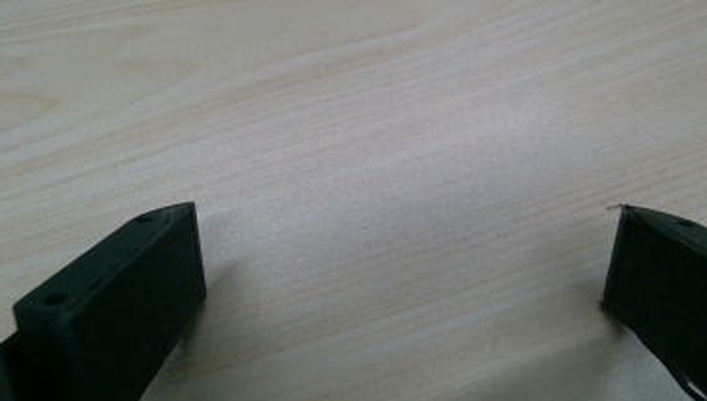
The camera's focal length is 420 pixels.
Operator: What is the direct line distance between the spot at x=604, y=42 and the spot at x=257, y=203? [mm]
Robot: 123 mm.
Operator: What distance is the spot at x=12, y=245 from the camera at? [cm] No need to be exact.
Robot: 11 cm.
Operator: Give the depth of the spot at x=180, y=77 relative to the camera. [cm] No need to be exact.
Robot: 13 cm.
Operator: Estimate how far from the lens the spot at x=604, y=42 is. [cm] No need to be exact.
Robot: 13 cm.
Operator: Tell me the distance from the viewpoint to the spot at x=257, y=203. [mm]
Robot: 113 mm.
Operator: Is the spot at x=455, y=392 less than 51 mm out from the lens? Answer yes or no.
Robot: No.
